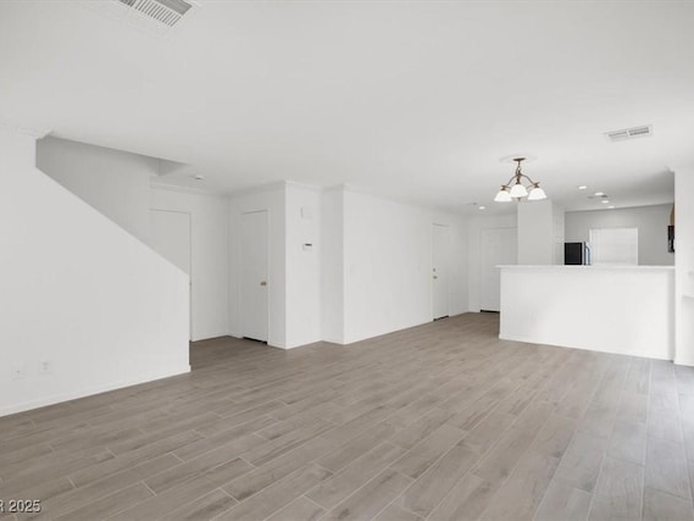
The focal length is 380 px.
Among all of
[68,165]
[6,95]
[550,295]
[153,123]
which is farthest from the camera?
[550,295]

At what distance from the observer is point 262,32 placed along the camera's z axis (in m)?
2.01

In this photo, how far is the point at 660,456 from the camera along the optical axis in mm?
2460

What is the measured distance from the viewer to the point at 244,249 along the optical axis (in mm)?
6552

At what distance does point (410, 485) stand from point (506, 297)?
4.82 metres

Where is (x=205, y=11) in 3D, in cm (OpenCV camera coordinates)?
(-68, -120, 185)

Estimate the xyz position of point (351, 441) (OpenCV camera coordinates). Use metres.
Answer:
(0.04, 1.34, 2.80)

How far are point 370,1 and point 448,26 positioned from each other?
444mm

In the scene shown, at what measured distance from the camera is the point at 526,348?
18.4 ft

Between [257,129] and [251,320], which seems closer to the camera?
[257,129]

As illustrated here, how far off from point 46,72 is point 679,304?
22.3 ft

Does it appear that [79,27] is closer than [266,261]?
Yes

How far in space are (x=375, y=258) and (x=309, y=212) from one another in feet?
4.74

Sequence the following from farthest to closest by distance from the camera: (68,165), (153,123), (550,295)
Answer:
(550,295), (68,165), (153,123)

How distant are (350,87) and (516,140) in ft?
6.63

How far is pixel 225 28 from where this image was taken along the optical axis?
1.98 meters

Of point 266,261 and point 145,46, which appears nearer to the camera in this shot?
point 145,46

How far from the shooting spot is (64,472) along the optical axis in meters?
2.47

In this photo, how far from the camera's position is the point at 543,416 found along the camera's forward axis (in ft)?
10.3

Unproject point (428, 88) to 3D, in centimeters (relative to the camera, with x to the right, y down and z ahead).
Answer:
(58, -120, 261)

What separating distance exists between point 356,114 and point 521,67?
1.28 metres

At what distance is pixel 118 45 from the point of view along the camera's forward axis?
7.10ft

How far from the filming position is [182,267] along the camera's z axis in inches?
247
